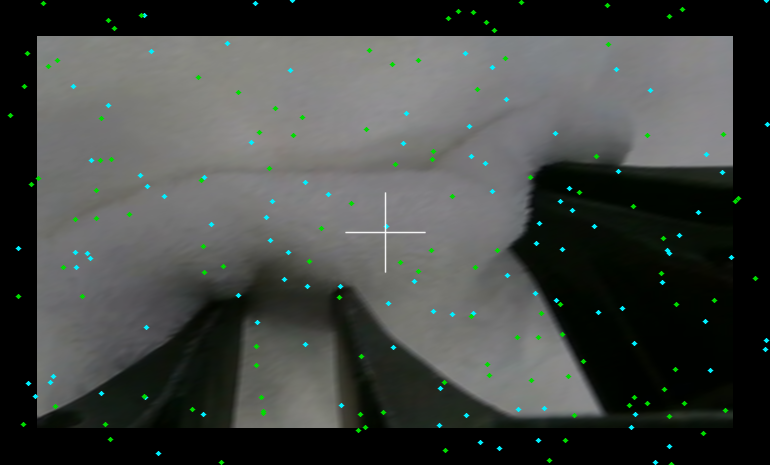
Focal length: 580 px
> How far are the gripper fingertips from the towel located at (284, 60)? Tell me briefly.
roughly 2 inches
